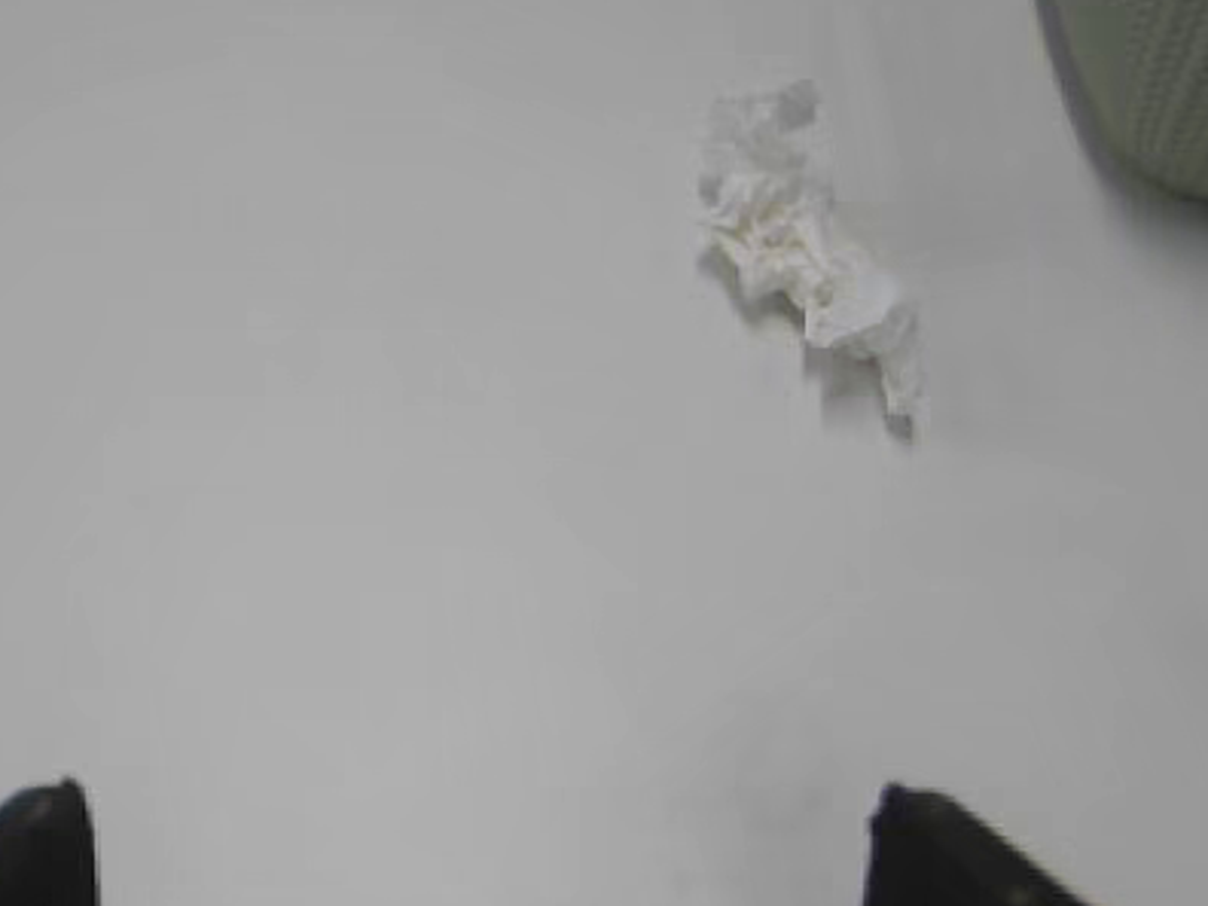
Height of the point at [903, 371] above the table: 0.015 metres
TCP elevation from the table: 0.212 metres
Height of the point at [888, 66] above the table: 0.000 metres
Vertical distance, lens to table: 0.333 metres
